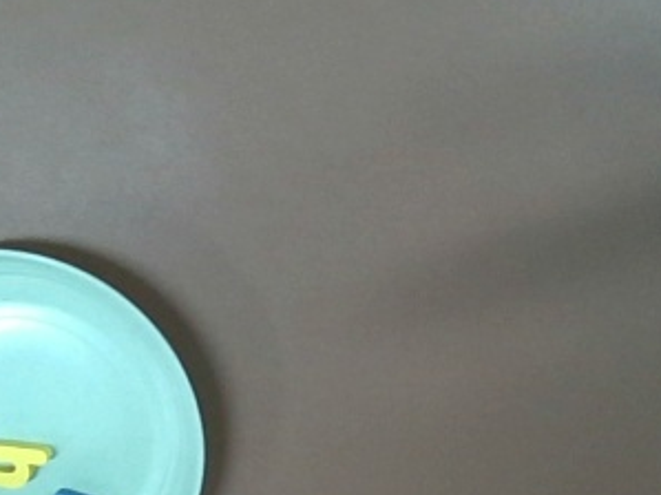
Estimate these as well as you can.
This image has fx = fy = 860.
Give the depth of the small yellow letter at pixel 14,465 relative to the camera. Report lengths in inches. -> 17.2 in
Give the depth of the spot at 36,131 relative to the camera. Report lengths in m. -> 0.420 m
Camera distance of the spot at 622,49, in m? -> 0.415 m
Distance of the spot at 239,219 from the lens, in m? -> 0.426 m
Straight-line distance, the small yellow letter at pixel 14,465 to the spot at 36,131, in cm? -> 17.3 cm
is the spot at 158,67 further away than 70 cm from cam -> no
